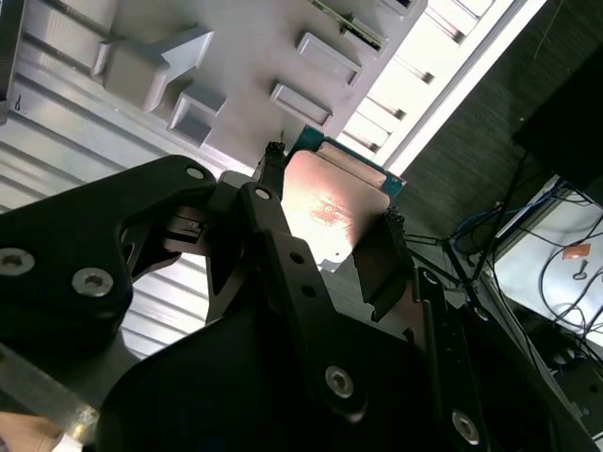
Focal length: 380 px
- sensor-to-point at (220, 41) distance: 0.318 m
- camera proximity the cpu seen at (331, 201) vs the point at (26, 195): the cpu seen at (331, 201)
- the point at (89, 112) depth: 0.361 m
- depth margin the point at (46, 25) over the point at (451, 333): 0.229 m
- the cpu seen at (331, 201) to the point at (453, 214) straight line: 1.388 m
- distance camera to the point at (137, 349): 0.549 m
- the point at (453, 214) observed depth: 1.409 m
